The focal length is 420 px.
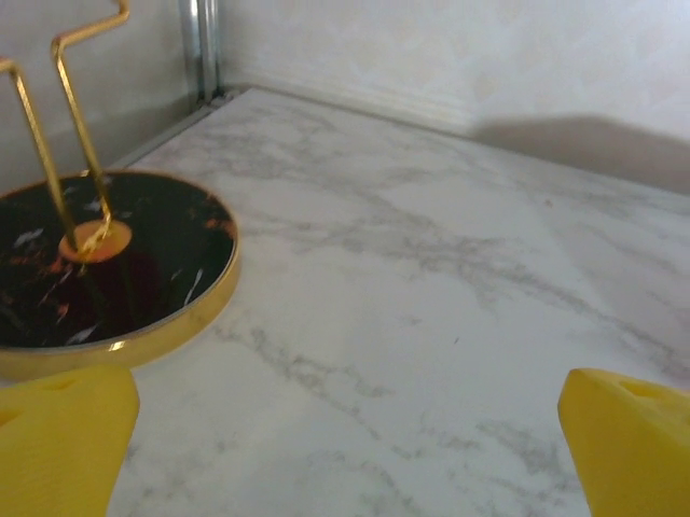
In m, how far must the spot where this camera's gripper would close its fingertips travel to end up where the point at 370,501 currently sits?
0.100

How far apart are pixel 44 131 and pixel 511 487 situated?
1.284 ft

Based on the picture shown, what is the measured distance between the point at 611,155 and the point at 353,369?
389mm

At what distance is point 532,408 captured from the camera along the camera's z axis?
0.687ft

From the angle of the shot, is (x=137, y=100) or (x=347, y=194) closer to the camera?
(x=347, y=194)

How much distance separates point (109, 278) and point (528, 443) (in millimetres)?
216

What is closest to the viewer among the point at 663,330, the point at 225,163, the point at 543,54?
the point at 663,330

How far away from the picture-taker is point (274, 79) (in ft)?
1.615

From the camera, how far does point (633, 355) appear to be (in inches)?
9.64

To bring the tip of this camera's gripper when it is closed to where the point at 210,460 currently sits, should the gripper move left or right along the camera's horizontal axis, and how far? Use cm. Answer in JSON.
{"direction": "left", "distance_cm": 5.5}

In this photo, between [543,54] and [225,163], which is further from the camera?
[543,54]

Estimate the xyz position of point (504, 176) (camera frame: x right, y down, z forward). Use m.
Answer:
(0.151, -0.076, 0.397)

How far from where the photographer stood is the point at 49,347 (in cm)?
17.5

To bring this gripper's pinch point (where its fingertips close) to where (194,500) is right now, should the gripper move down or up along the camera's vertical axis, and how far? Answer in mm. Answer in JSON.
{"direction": "down", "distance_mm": 63}

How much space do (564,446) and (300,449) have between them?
12.3cm

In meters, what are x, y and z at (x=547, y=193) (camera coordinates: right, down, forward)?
(0.186, -0.058, 0.383)

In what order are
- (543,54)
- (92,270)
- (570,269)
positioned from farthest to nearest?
1. (543,54)
2. (570,269)
3. (92,270)

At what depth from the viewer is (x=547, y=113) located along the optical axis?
428 millimetres

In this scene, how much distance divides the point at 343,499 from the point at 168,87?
0.450 metres

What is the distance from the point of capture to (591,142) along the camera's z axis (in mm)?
433

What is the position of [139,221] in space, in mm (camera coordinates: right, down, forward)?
(-118, -20, 242)

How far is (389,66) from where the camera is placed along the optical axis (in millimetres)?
445

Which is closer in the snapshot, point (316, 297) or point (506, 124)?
point (316, 297)

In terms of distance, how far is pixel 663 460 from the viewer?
0.224 ft

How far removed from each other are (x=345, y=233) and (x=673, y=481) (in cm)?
24.3

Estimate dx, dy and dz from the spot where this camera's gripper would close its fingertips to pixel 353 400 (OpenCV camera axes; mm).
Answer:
(4, 38, 105)

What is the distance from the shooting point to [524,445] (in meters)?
0.194
